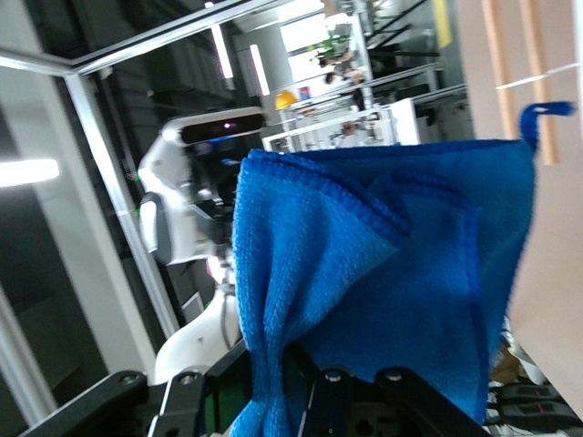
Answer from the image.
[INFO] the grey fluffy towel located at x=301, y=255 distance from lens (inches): not in frame
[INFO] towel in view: yep
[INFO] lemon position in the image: not visible
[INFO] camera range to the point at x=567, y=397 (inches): 30
